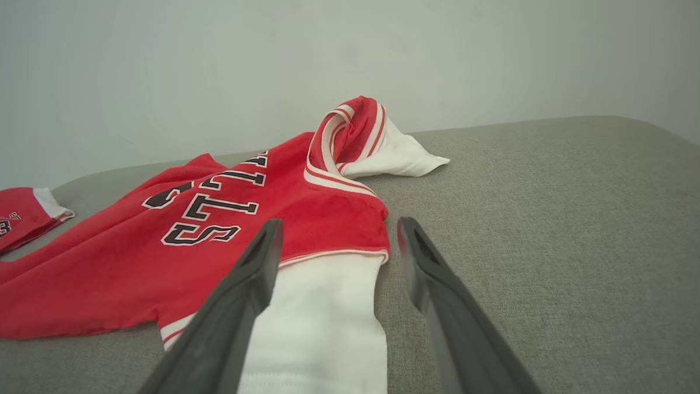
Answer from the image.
Which has the lower depth value, pixel column 165, row 176 or pixel column 58, row 257?
Answer: pixel column 58, row 257
Which has the lower depth value, pixel column 565, row 84 or pixel column 426, row 195?
Answer: pixel column 426, row 195
Which has the lower depth value, pixel column 335, row 380 or pixel column 564, row 134?
Answer: pixel column 335, row 380
How far would I have to move to get from pixel column 335, row 380 to pixel column 565, row 84 in a straight line? A rough figure will do.
Answer: 0.62 m
Estimate the distance between the camera and pixel column 368, row 226. A rough figure will do.
Answer: 0.22 m
